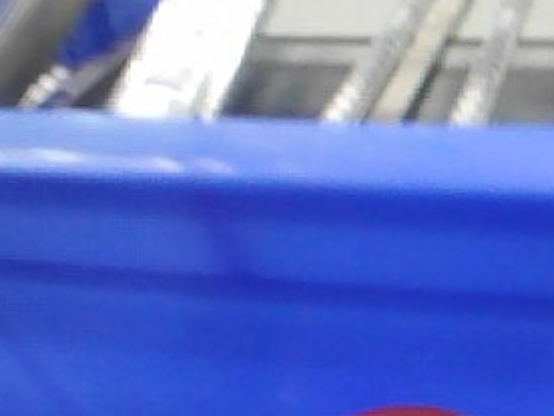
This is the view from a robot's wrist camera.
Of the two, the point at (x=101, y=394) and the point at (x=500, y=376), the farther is the point at (x=101, y=394).
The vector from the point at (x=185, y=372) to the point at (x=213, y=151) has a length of seven centimetres.
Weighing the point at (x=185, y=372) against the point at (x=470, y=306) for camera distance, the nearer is the point at (x=470, y=306).
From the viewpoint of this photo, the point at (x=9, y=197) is nineteen centimetres away.
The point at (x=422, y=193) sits sixteen centimetres from the camera.
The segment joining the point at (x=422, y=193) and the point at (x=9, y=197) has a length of eight centimetres.
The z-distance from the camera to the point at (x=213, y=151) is eighteen centimetres.
